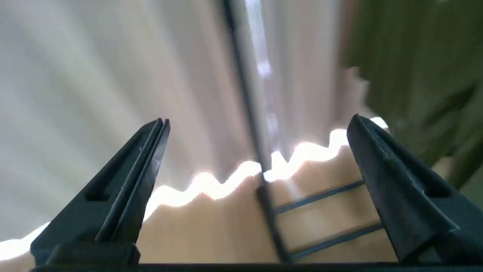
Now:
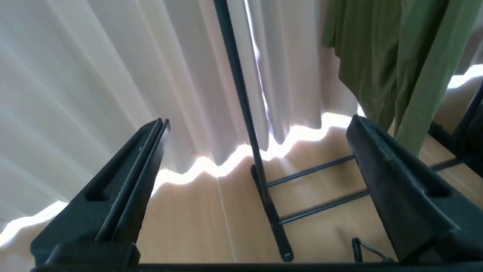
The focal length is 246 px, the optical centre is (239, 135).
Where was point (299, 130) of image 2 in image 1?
[306, 146]
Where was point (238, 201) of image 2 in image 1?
[242, 228]
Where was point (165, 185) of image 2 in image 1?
[162, 207]
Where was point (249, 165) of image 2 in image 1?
[252, 186]
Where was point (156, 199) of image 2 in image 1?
[151, 222]
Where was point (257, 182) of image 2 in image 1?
[263, 206]
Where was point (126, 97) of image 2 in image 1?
[119, 118]
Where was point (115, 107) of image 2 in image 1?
[106, 128]
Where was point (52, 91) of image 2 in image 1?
[31, 111]
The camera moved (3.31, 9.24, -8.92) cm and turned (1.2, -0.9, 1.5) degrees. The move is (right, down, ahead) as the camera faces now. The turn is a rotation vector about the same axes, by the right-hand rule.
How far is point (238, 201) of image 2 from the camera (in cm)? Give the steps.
In image 1: (242, 228)
Lens distortion: small
Corrected for the turn = (242, 228) rotated by (-1.2, 0.9, -1.5) degrees = (248, 234)
Disparity in y = 234 - 201 = 33 px
Pixels from centre = 234 - 135 = 99 px
Depth = (focal length * move down - pixels from centre * move ahead) / disparity = (246 * 9.24 - 99 * (-8.92)) / 33 = (2273.04 - (-883.08)) / 33 = 3156.12 / 33 = 95.6 cm
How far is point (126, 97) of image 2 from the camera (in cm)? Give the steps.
In image 1: (119, 118)
Lens distortion: small
Corrected for the turn = (119, 118) rotated by (-1.2, 0.9, -1.5) degrees = (124, 126)
Disparity in y = 126 - 97 = 29 px
Pixels from centre = 126 - 135 = -9 px
Depth = (focal length * move down - pixels from centre * move ahead) / disparity = (246 * 9.24 - (-9) * (-8.92)) / 29 = (2273.04 - 80.28) / 29 = 2192.76 / 29 = 75.6 cm
